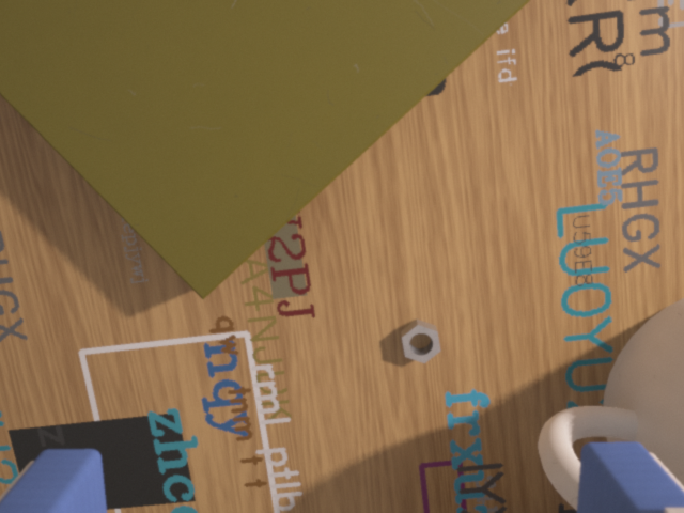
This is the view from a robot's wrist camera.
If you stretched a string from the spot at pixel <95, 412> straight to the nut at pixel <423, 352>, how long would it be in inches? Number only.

5.0

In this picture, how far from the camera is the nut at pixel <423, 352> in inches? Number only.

9.5

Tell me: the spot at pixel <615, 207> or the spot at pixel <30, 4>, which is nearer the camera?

spot at pixel <30, 4>

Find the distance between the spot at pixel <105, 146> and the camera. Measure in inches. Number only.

8.1

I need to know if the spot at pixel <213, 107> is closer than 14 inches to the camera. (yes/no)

Yes

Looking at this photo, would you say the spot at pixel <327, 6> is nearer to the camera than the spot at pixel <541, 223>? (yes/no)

Yes

